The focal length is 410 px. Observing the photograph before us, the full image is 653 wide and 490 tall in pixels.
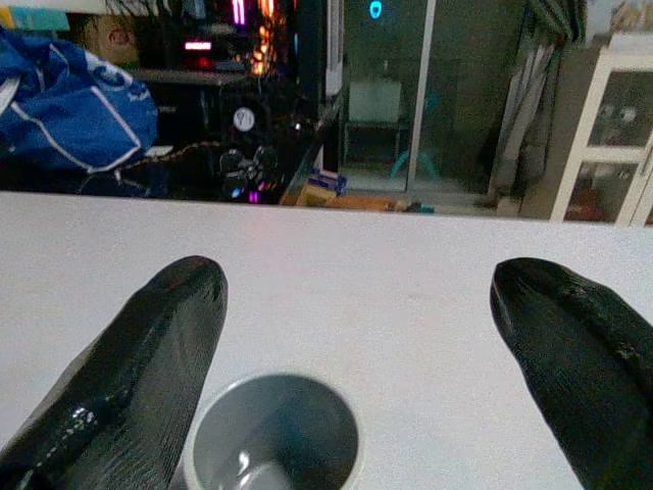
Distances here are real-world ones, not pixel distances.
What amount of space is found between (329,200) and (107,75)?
592mm

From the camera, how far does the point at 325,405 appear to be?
0.218m

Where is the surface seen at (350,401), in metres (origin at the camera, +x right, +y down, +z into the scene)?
(0.012, 0.081, 0.210)

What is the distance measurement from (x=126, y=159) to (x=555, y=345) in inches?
32.75

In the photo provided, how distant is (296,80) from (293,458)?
39.77 inches

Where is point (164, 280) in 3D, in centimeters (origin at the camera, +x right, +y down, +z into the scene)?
(-3.3, 0.8, 8.3)

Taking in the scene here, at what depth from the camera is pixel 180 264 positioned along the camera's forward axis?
9.2cm

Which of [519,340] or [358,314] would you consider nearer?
[519,340]

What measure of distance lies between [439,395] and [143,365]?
0.272m

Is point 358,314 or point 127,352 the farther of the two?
point 358,314

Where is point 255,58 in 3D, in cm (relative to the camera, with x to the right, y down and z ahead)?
(-19.8, -50.7, 114.8)

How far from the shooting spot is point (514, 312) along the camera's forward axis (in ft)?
0.306

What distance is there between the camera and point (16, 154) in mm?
768

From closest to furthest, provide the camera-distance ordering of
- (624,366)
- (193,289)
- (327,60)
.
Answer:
(624,366)
(193,289)
(327,60)

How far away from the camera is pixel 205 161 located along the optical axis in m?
0.906

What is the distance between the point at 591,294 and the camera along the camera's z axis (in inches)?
2.97

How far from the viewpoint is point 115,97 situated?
790mm

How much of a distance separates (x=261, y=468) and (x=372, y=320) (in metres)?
0.163

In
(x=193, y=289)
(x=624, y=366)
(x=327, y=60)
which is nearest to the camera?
(x=624, y=366)

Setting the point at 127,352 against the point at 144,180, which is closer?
the point at 127,352

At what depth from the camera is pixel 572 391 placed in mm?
75

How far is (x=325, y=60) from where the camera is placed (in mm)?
1125

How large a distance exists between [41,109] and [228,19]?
58.1 centimetres
